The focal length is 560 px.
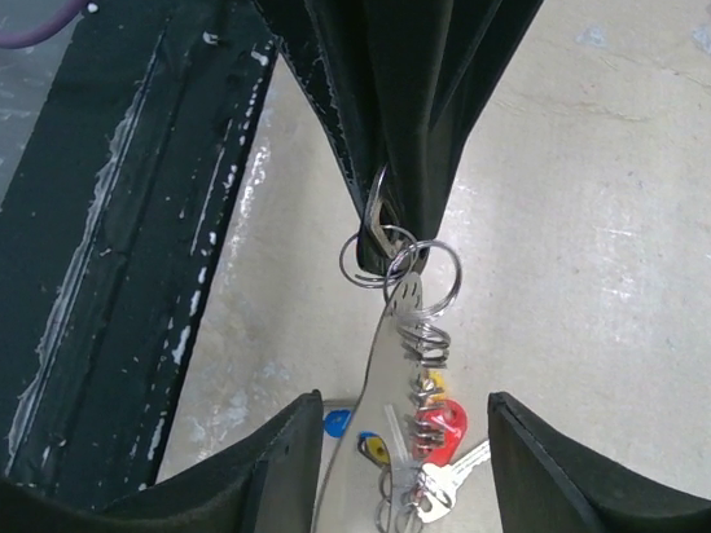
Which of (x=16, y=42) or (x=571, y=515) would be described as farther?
(x=16, y=42)

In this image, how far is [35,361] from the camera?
28.2 centimetres

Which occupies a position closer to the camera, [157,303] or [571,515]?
[571,515]

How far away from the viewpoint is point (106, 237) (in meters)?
0.301

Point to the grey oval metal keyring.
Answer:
[369, 384]

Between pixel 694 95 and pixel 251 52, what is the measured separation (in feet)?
0.853

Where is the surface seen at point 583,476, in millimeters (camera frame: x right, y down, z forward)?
(34, 32, 80)

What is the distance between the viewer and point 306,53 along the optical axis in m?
0.111

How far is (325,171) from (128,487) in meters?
0.183

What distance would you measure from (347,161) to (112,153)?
0.227m

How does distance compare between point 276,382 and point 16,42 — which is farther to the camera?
point 16,42

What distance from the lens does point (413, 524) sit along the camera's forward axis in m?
0.255

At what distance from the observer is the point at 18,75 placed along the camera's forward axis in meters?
0.329

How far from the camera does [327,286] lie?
29.2cm

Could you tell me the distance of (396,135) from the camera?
118mm

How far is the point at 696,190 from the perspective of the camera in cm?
29.7

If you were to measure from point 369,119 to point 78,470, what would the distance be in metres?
0.234

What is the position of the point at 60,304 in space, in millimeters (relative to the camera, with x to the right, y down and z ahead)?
(-144, 19, 290)
